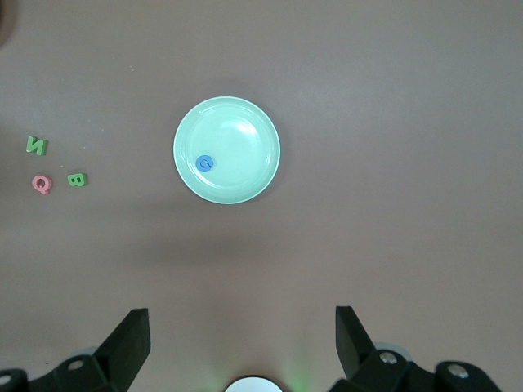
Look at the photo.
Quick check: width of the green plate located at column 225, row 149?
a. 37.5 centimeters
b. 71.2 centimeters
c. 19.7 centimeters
c
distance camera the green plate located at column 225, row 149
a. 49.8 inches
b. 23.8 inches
b
